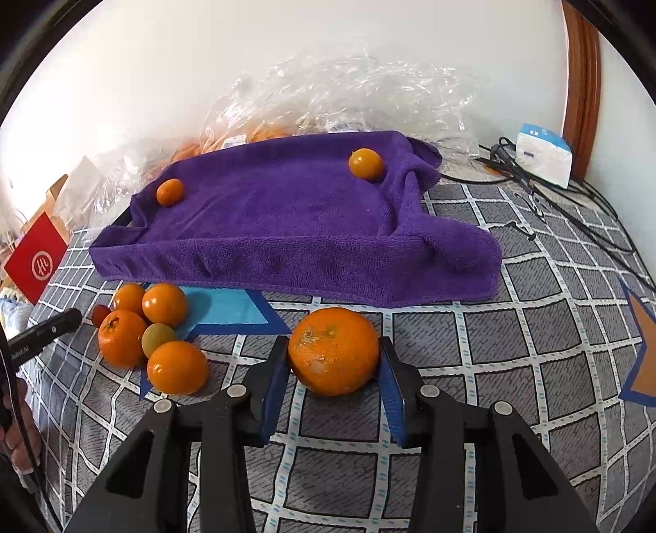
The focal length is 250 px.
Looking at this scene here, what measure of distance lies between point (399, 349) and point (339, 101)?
0.353 m

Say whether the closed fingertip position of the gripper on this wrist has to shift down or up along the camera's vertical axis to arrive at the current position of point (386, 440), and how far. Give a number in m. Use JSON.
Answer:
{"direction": "down", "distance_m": 0.036}

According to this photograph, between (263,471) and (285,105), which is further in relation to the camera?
(285,105)

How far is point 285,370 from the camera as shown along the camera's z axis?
0.098 m

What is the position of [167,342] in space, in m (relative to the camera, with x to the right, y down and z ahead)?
(-0.090, 0.035, 0.114)

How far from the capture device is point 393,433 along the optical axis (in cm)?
7.2

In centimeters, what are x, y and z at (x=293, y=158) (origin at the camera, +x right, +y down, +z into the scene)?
(-4.9, -15.1, 28.7)

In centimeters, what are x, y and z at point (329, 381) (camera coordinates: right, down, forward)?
(-0.2, 4.1, 9.6)

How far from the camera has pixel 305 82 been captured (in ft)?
1.028

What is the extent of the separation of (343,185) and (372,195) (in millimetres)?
41

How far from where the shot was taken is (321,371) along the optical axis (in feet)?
0.315

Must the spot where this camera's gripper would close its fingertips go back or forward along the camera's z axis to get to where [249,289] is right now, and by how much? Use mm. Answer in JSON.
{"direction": "forward", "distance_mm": 36}

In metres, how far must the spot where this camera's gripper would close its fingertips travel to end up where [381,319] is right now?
0.031

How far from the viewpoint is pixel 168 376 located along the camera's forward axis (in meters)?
0.103

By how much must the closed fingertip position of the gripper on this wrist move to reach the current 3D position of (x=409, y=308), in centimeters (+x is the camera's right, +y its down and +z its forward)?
(4.4, -1.9, 1.3)

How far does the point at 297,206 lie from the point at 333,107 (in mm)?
212

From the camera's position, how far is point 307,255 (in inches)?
5.44

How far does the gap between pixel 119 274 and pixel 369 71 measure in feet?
1.384

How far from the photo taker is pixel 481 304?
0.444 ft

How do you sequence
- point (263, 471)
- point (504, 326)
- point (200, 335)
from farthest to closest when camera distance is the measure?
point (200, 335) → point (504, 326) → point (263, 471)

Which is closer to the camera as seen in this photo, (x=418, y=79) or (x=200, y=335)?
(x=200, y=335)

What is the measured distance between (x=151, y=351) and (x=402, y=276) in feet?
0.507

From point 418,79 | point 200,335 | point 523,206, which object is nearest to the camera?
point 200,335

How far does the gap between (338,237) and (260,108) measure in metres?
0.356

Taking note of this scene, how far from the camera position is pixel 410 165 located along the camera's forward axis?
0.181 metres

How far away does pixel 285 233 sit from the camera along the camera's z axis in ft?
0.640

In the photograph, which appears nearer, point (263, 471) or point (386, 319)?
point (263, 471)
